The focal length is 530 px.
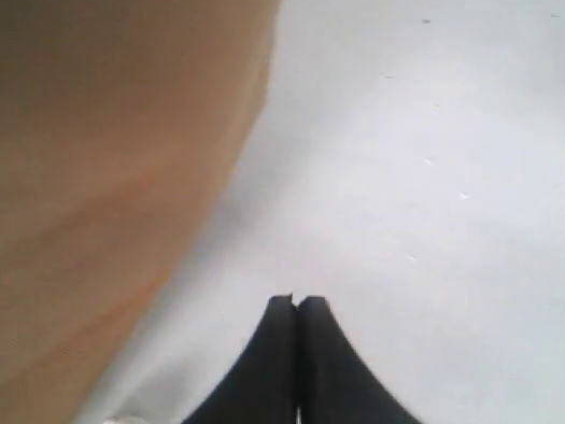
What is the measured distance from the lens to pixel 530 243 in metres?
0.280

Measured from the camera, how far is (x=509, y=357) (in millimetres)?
247

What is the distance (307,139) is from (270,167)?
0.096ft

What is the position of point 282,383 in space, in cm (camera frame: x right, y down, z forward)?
(0.0, 2.6, 8.2)

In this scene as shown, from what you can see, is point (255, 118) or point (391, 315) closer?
point (391, 315)

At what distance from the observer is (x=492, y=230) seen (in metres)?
0.281

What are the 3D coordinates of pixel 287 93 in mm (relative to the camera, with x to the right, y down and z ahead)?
(3, -70, 311)

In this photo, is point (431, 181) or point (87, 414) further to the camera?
point (431, 181)

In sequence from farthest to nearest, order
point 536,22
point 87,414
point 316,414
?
point 536,22
point 87,414
point 316,414

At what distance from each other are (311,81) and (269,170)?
7.1cm

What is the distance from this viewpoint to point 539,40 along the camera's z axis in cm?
36.8

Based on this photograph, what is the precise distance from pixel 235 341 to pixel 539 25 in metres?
0.315

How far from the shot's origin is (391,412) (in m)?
0.073

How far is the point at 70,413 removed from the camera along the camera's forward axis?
0.207 metres

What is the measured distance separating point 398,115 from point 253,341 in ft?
0.805

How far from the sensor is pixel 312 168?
11.32 inches

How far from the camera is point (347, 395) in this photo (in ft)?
0.256

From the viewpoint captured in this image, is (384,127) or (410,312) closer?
(410,312)

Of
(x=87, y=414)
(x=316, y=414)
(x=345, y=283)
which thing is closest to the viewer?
(x=316, y=414)

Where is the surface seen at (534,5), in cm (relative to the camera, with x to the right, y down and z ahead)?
(18.7, -15.3, 38.9)

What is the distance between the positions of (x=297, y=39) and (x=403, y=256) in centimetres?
15.7

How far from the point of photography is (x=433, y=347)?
24.5 centimetres

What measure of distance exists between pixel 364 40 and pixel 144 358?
237mm
